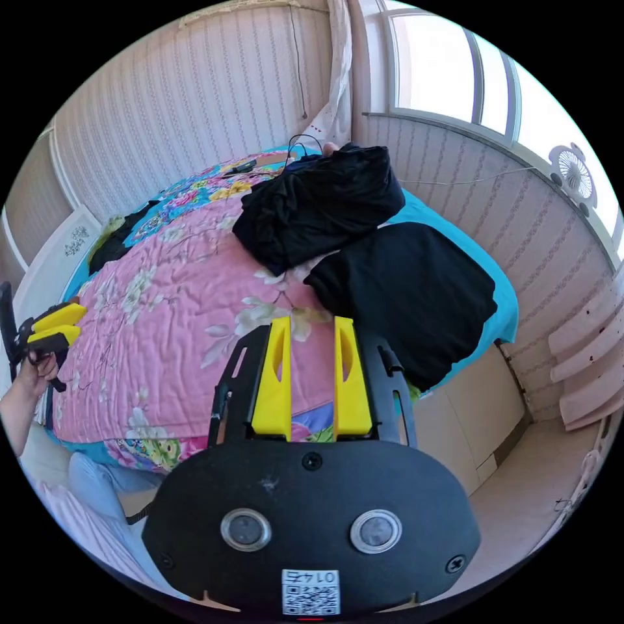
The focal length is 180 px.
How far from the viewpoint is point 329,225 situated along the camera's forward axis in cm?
32.1

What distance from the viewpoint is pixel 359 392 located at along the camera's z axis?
0.070 m

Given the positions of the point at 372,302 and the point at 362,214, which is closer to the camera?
the point at 372,302

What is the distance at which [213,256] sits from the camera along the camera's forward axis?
1.287 feet

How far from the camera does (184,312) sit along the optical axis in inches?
12.05

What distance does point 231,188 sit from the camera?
66.9 centimetres

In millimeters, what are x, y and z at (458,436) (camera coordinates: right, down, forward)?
(648, 520, 557)

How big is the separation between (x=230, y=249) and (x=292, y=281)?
203 millimetres

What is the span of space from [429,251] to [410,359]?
0.640 feet

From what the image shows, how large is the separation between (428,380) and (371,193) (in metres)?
0.328

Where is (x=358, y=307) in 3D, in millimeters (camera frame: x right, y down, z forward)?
(61, -17, 241)

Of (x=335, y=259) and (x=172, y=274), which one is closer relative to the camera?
(x=335, y=259)

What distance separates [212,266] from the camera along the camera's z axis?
0.369 metres

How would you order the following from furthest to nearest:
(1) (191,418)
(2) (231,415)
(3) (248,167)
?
(3) (248,167) > (1) (191,418) > (2) (231,415)

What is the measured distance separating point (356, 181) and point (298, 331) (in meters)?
0.289

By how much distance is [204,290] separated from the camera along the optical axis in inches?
13.11

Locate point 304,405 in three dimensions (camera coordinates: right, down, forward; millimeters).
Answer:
(-12, 115, 230)

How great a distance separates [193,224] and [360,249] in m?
0.577

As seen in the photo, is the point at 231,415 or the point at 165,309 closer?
the point at 231,415

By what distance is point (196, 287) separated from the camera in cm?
33.9

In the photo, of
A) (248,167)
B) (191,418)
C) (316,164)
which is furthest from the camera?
(248,167)

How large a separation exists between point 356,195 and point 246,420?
0.365m

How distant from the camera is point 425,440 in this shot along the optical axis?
0.582m
